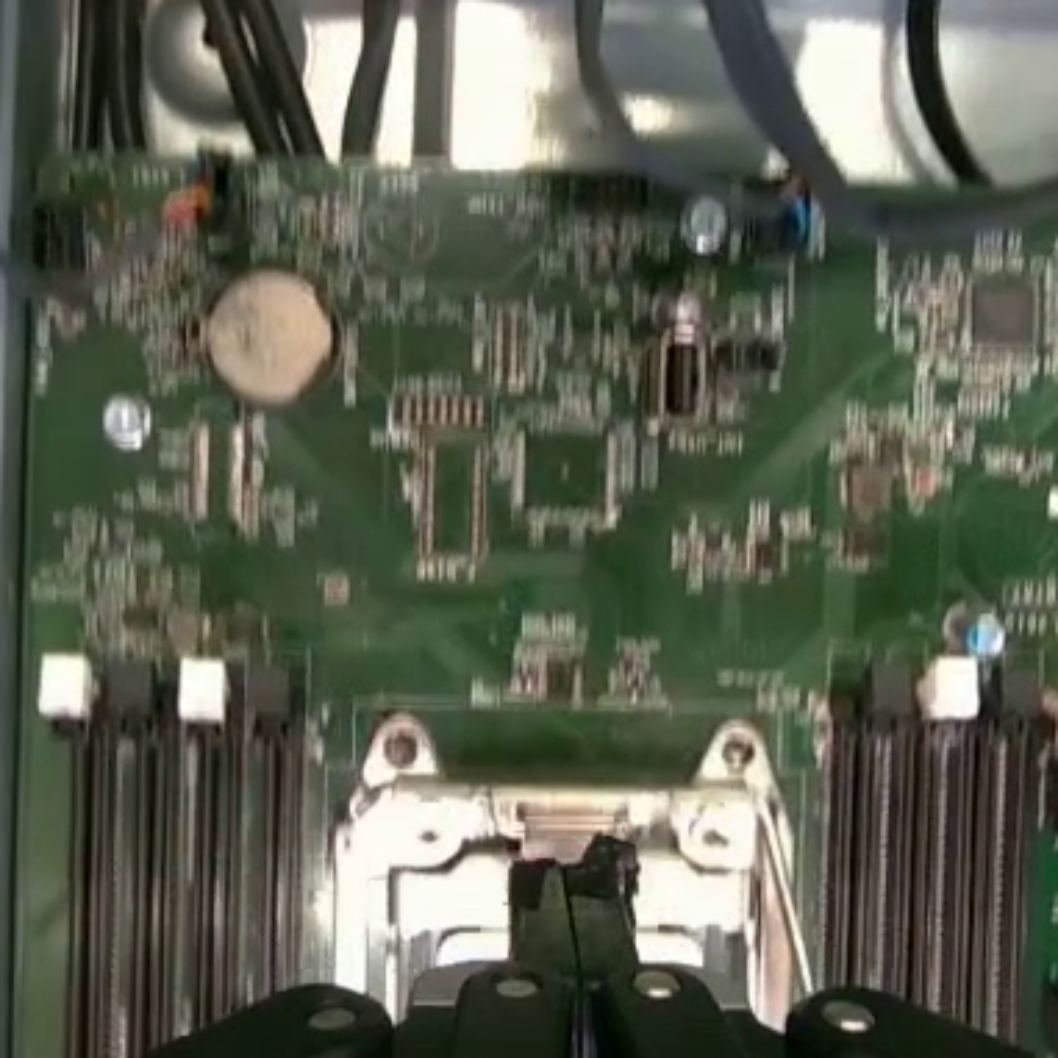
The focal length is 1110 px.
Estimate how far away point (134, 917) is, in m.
0.18
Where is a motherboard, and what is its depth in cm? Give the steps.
Location: (926, 587)
Edge pixels: (703, 198), (703, 962)
Span in pixels = 962 - 198 = 764 px
Physical span ≈ 12.6 cm
Depth = focal length * physical span / span in pixels = 1110 * 12.6 / 764 = 18.3 cm
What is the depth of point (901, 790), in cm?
18.3
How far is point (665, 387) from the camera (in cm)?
17.4
